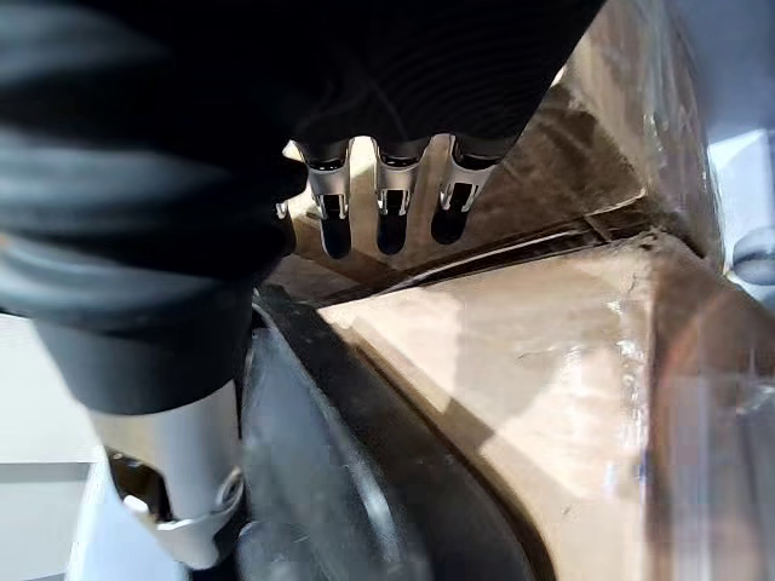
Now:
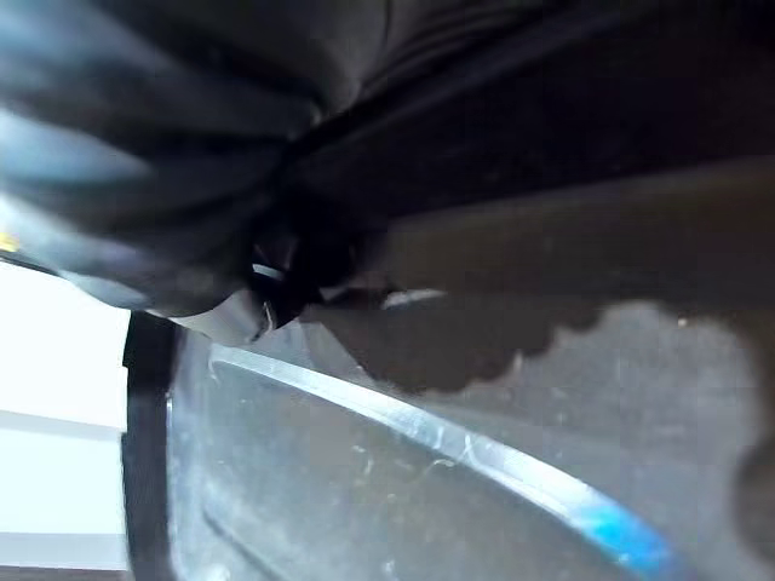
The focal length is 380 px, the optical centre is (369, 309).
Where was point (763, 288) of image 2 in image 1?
out of view
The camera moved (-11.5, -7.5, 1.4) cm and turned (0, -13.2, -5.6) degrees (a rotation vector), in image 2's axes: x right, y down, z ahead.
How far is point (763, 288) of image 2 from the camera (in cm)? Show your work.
Same point in image 1: out of view, so can't triangulate
Estimated depth ≈ 6.5 cm
